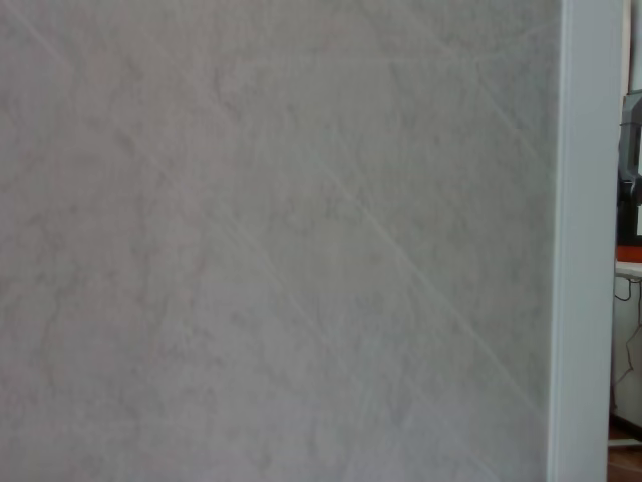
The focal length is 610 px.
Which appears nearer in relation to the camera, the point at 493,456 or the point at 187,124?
the point at 187,124

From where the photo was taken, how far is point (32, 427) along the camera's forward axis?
512mm

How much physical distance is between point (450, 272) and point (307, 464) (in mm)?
216

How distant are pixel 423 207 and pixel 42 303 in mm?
332

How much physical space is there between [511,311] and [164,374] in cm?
31.6

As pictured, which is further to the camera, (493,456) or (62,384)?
(493,456)

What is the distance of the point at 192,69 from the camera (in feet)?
1.654

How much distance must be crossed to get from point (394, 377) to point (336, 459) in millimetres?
91

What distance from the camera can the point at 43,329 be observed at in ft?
1.658

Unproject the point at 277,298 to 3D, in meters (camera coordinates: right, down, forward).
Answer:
(-0.044, 0.049, 0.530)

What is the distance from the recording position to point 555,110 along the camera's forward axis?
550 mm

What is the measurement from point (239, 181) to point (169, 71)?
0.343 feet

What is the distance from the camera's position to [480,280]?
1.822 ft

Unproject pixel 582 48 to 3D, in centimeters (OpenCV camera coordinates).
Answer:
(22.5, -17.1, 54.3)

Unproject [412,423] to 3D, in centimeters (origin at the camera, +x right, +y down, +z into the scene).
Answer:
(7.8, 16.6, 56.1)

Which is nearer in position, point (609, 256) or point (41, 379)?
point (41, 379)

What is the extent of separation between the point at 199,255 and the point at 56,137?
5.77 inches

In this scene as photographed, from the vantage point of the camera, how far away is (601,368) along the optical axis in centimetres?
57.6

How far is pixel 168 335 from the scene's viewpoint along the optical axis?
0.521 metres

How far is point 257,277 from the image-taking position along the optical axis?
52.6 cm

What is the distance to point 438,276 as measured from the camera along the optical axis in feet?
1.801
